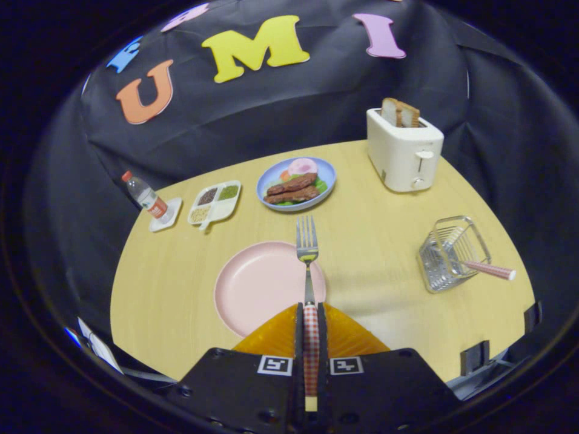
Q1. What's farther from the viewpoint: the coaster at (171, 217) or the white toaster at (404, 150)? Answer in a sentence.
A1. Of the coaster at (171, 217) and the white toaster at (404, 150), the one farther from the camera is the coaster.

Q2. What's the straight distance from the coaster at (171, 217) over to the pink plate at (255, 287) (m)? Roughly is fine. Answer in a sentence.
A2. A straight line from the coaster at (171, 217) to the pink plate at (255, 287) would be 0.40 m long.

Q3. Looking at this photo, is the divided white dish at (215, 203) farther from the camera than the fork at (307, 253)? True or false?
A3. true

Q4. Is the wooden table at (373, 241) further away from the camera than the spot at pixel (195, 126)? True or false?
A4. false

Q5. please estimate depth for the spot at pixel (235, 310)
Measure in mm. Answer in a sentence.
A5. The spot at pixel (235, 310) is at a depth of 295 mm.

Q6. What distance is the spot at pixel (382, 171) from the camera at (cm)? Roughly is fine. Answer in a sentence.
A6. In this image, the depth of the spot at pixel (382, 171) is roughly 41 cm.

